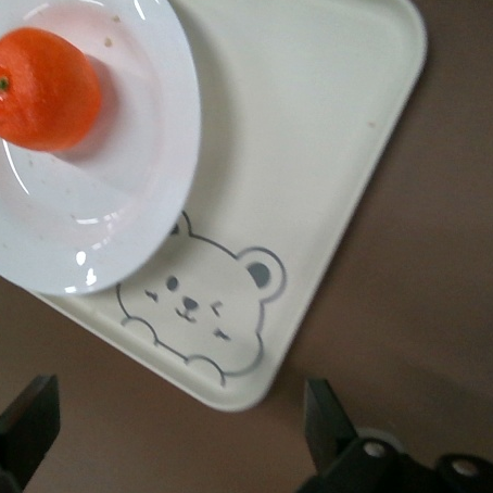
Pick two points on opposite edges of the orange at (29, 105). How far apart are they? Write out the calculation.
Real size ≈ 6.9 cm
Endpoints: (11, 142), (63, 39)
Apparent size = √((63 - 11)² + (142 - 39)²) = 115 px
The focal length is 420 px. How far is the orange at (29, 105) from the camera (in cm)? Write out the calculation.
Distance = focal length · real size / apparent size = 420 · 6.9 / 115 = 25.2 cm
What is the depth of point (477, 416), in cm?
23.0
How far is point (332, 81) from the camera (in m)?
0.24
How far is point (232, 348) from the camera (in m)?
0.28
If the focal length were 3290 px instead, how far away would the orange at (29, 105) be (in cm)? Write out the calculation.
Distance = focal length · real size / apparent size = 3290 · 6.9 / 115 = 197.4 cm
